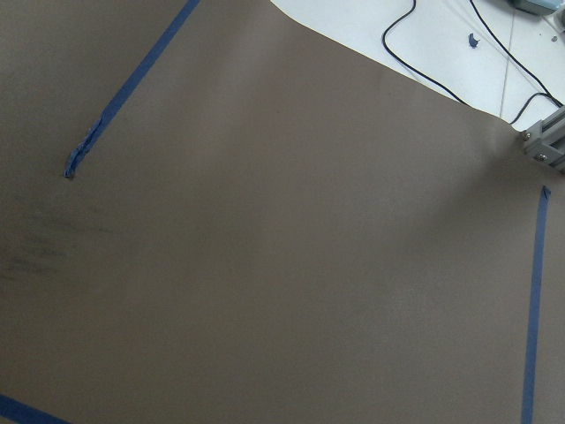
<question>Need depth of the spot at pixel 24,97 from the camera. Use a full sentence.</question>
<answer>From the lens, the spot at pixel 24,97 is about 31.6 cm away.</answer>
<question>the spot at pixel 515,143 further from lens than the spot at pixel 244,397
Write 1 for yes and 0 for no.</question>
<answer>1</answer>
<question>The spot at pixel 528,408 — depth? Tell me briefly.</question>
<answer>The depth of the spot at pixel 528,408 is 32.2 cm.</answer>
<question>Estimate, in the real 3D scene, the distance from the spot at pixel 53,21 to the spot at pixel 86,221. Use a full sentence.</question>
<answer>Measured point to point, the spot at pixel 53,21 and the spot at pixel 86,221 are 18.9 cm apart.</answer>
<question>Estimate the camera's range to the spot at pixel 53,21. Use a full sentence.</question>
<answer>The distance from the camera to the spot at pixel 53,21 is 35.1 cm.</answer>
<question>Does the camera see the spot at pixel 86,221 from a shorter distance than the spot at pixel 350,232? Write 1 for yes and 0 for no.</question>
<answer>1</answer>
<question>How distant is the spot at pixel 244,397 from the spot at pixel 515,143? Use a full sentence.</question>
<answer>The segment joining the spot at pixel 515,143 and the spot at pixel 244,397 has a length of 37.2 cm.</answer>
